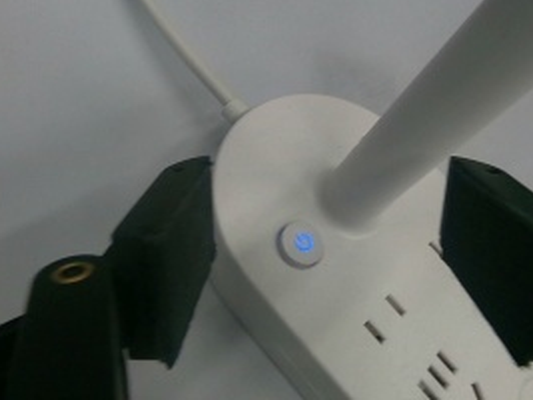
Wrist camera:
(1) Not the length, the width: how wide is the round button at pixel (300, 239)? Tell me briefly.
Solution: The breadth of the round button at pixel (300, 239) is about 1.5cm.
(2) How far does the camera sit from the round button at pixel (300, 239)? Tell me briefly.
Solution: In camera coordinates, the round button at pixel (300, 239) has a depth of 14.2cm.
